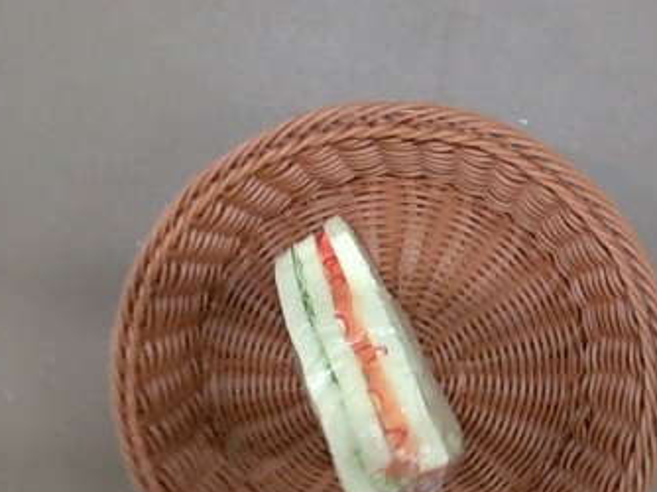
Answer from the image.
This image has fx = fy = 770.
- When you look at this picture and think about how far things are from the camera, which would you say is nearer, the sandwich located at (362, 372) or the basket located at (543, 258)? Use a full sentence.
- Of the sandwich located at (362, 372) and the basket located at (543, 258), nearest the camera position is the sandwich.
- How far back from the lens is the spot at pixel (280, 203)? Measure in cm. Use a full sentence.
- The camera is separated from the spot at pixel (280, 203) by 42.1 cm.
- Tell me the distance between the camera and the spot at pixel (441, 148). Measure in cm. Use a full sentence.
- The photo places the spot at pixel (441, 148) at a depth of 38.2 cm.
- what's the real distance the sandwich located at (362, 372) to the spot at pixel (36, 54)
Measure in cm. Use a full sentence.
- Measured point to point, the sandwich located at (362, 372) and the spot at pixel (36, 54) are 25.9 cm apart.
- please estimate depth for the spot at pixel (262, 237)
Measure in cm. Use a full sentence.
- The distance from the camera to the spot at pixel (262, 237) is 42.9 cm.
- Can you tell how far the spot at pixel (36, 54) is from the camera? Measure in cm. Use a full sentence.
- From the viewpoint of this photo, the spot at pixel (36, 54) is 44.4 cm away.
- How far does the spot at pixel (32, 315) lie from the point of view of this shot? Measure in cm. Use a full sentence.
- The spot at pixel (32, 315) appears at a camera distance of 46.1 cm.
- What's the range from the camera to the spot at pixel (187, 457)? Measure in cm. Use a full sentence.
- The z-distance from the camera to the spot at pixel (187, 457) is 42.9 cm.
